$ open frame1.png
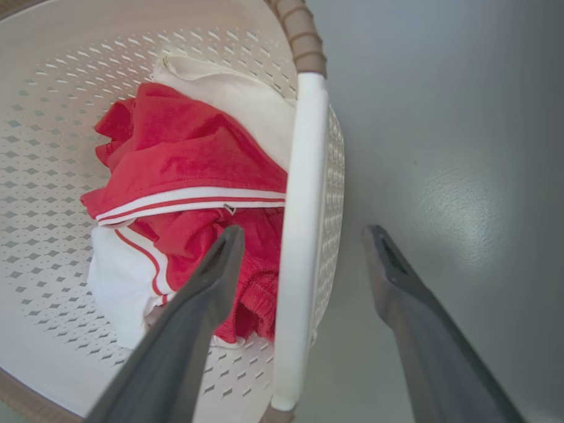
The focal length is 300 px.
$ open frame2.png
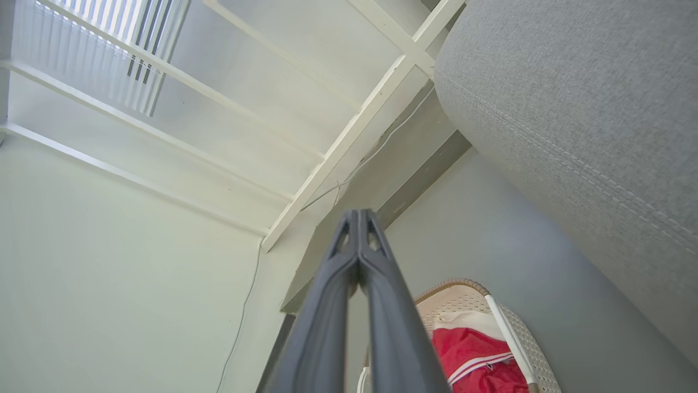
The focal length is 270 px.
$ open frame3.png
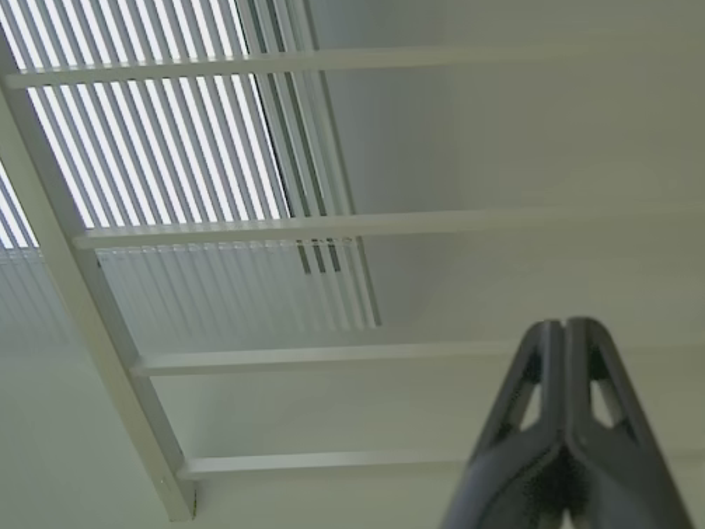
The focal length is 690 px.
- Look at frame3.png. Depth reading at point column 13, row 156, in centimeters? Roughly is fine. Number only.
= 85
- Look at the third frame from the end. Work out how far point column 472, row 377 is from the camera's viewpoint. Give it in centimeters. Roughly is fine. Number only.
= 6
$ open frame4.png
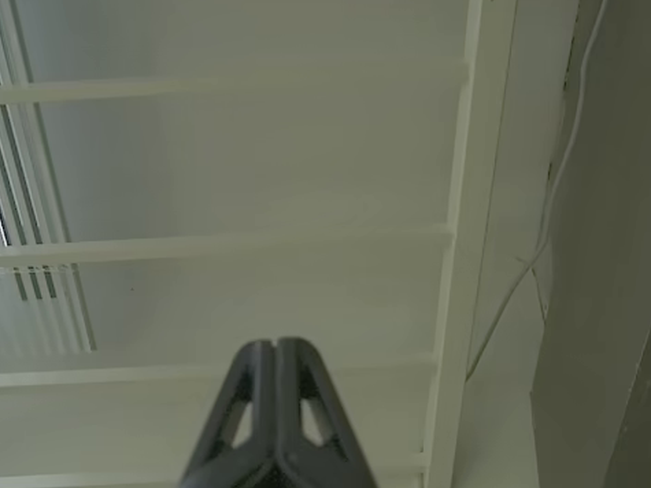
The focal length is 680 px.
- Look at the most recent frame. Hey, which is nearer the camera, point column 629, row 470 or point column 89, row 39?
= point column 89, row 39
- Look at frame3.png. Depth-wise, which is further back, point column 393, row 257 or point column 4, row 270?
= point column 4, row 270
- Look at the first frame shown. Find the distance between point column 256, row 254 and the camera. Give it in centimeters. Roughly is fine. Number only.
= 19
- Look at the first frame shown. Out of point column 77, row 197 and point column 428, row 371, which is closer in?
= point column 428, row 371
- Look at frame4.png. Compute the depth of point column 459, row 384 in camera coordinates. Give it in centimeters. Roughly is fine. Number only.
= 91
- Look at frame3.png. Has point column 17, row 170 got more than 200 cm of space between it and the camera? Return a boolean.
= false
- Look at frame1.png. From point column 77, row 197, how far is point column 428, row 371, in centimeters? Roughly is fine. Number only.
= 29
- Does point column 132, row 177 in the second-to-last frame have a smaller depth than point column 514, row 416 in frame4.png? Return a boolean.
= true
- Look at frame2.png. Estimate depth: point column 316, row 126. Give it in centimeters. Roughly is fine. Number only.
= 84
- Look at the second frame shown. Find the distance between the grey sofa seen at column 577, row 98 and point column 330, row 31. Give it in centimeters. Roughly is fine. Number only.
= 66
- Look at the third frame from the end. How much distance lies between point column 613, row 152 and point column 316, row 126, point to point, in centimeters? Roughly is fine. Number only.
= 76
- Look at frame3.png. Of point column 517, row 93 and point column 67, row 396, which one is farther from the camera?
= point column 67, row 396
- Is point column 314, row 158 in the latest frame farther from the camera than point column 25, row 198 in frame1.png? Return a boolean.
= true
